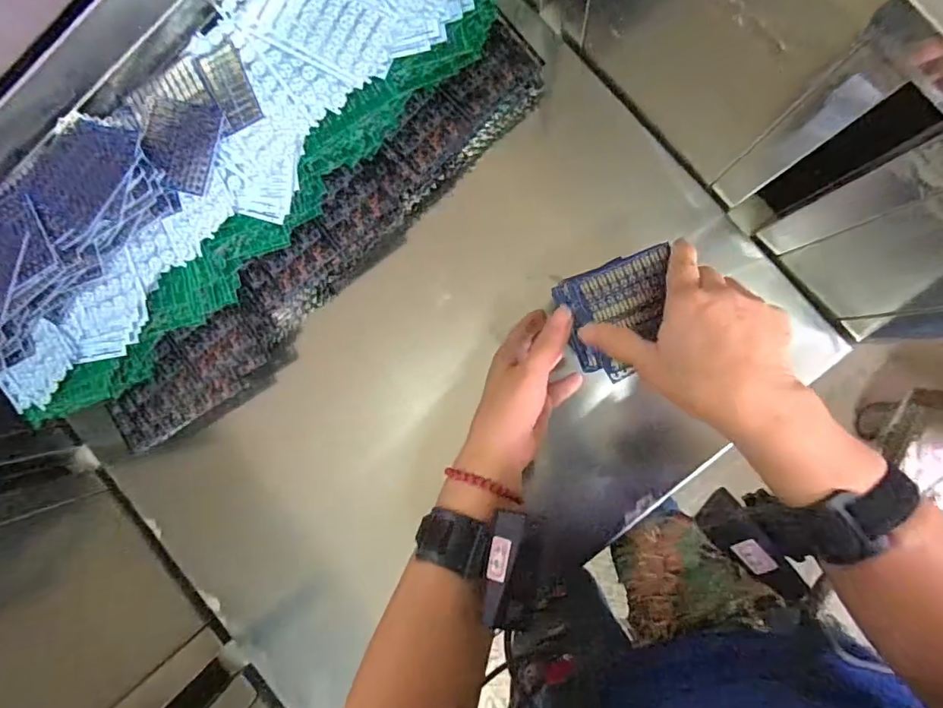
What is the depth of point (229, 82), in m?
0.435
